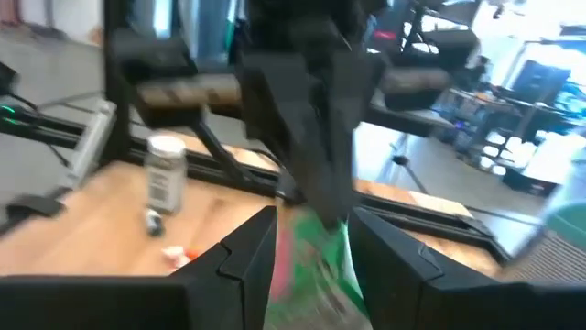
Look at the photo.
how far is the white lid away from the gripper tips
Tell me briefly.

About 364 millimeters from the white lid.

